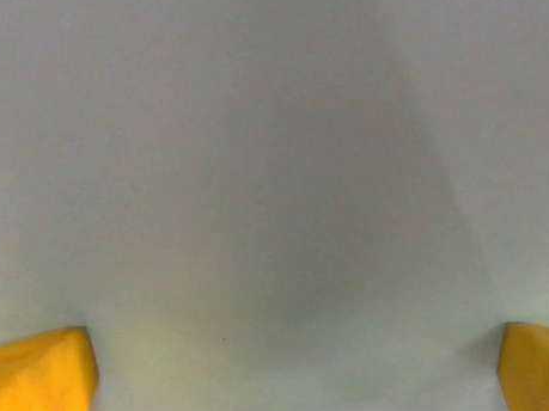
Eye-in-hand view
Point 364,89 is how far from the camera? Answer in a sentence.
I'd estimate 74 mm.
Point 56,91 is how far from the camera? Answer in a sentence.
I'd estimate 76 mm.
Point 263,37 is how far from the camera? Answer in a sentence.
I'd estimate 71 mm.
